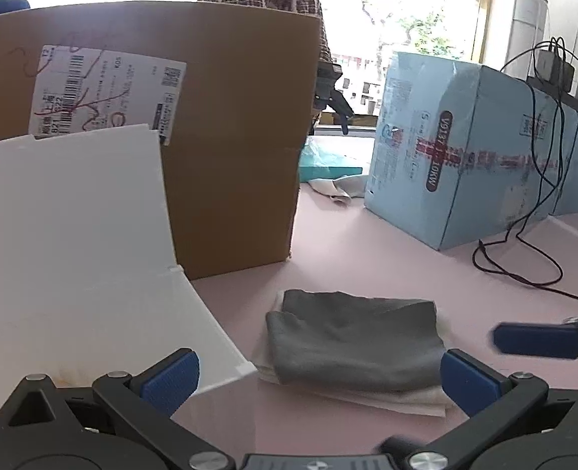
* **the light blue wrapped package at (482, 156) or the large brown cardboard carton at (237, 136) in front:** the large brown cardboard carton
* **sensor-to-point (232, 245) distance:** 16 inches
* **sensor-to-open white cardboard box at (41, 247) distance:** 8 inches
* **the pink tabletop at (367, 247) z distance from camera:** 21 inches
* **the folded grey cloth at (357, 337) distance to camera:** 13 inches
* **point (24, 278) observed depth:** 8 inches
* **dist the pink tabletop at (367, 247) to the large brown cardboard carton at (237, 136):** 10 inches
